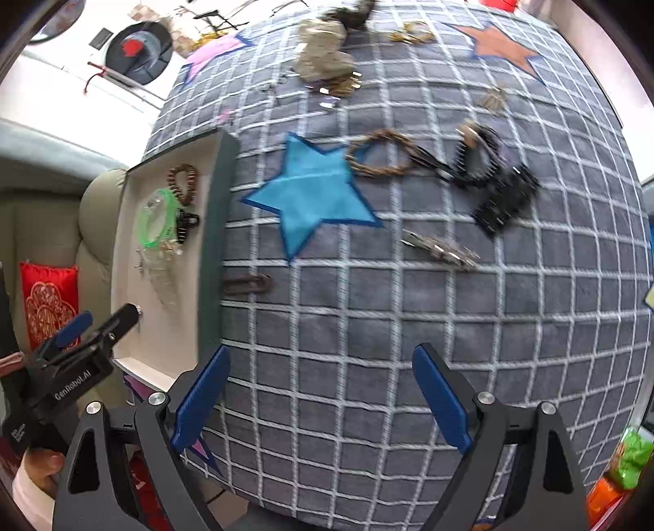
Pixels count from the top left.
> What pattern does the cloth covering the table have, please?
A grid of light lines on grey.
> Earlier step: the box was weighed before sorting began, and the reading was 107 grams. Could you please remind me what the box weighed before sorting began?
107 grams.
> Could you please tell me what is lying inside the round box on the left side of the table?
The box is rectangular, not round; it holds bands and hair accessories.
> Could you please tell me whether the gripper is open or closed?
It is open.
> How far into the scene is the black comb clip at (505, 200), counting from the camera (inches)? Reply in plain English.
The range from the camera to the black comb clip at (505, 200) is 6.2 in.
